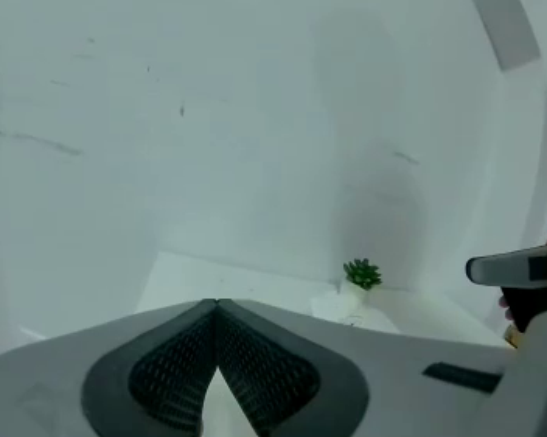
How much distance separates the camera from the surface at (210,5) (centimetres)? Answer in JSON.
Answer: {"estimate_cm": 28.9}
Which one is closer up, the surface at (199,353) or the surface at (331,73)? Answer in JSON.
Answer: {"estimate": "surface at (199,353)"}
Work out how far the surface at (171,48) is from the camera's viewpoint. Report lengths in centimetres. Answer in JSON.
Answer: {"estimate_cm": 29.3}
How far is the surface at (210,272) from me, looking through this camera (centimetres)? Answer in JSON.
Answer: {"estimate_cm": 38.2}
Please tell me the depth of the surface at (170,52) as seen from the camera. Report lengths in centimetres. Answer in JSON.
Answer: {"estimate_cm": 29.4}
